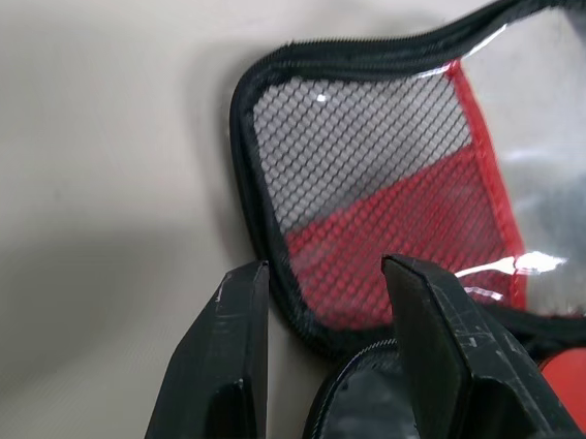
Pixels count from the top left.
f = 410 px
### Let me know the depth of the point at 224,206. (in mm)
146 millimetres

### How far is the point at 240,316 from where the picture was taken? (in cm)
7.0 centimetres

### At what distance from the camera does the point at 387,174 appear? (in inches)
6.8 inches

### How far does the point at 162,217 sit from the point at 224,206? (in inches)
0.9 inches

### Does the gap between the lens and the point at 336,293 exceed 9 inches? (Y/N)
N

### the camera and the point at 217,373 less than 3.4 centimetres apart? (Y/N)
N

